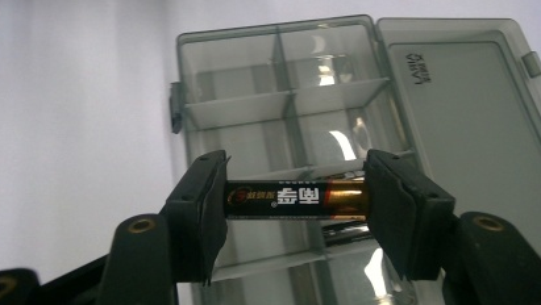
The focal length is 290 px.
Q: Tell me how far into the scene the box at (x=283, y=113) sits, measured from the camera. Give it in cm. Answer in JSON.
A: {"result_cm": 20.3}
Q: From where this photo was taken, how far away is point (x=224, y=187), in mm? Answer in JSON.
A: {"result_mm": 84}
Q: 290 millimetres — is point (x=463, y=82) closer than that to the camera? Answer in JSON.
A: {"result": true}
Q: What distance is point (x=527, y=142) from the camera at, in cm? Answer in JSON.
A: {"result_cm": 21.7}
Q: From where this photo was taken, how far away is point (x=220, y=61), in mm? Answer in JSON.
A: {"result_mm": 214}
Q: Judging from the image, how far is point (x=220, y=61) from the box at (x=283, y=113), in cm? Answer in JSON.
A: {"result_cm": 6.3}
